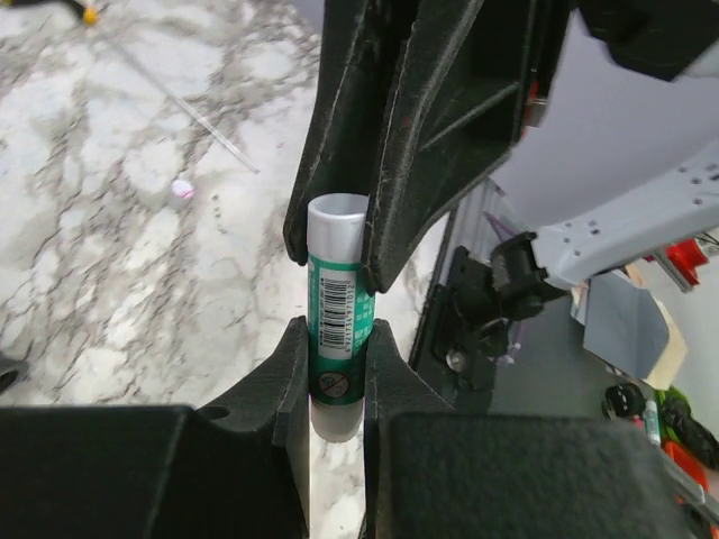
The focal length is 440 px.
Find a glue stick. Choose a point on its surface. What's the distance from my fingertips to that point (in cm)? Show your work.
Where the fingertips would meet: pixel (343, 330), depth ≈ 14.9 cm
Glue stick: pixel (340, 303), depth ≈ 11.5 cm
Ahead = object depth − fingertip depth = 11.5 − 14.9 = -3.4 cm
Right of the fingertips ≈ 0.1 cm
Down from the fingertips ≈ -1.1 cm
Total distance = √(ahead² + right² + down²) = √((-3.4)² + 0.1² + (-1.1)²) = 3.6 cm
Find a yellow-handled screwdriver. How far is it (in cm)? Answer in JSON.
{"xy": [91, 19], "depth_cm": 41.6}
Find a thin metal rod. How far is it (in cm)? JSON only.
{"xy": [114, 44], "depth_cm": 43.0}
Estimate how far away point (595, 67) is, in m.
0.620
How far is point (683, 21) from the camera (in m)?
0.184
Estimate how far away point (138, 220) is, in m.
0.377
